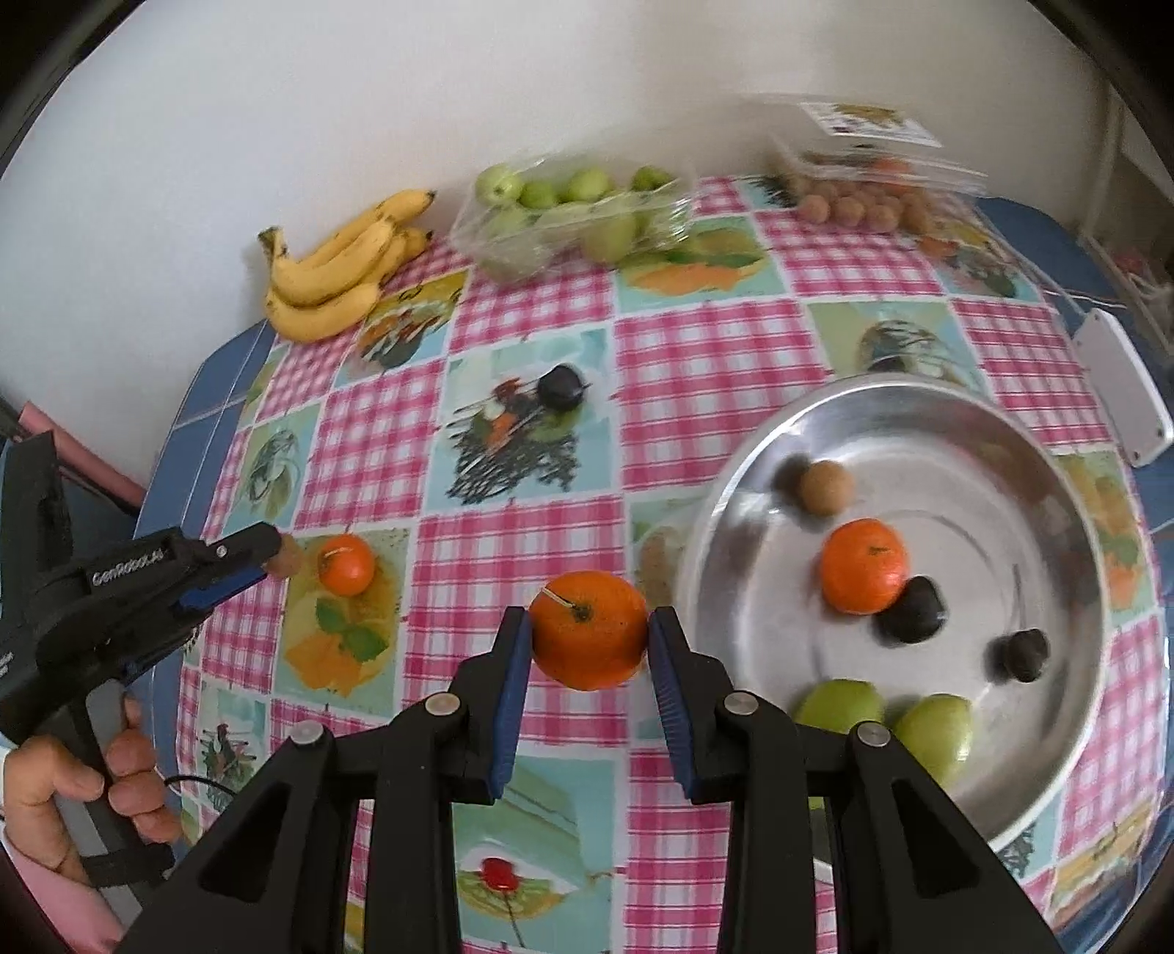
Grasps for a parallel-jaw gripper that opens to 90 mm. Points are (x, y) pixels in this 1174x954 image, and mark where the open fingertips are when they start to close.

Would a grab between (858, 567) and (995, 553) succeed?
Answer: No

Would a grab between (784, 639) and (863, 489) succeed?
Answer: No

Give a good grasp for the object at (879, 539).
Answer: [[828, 666], [900, 510]]

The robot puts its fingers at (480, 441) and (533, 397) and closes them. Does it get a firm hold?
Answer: No

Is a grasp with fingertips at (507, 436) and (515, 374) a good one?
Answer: No

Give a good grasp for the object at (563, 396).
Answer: [[559, 445], [569, 352]]

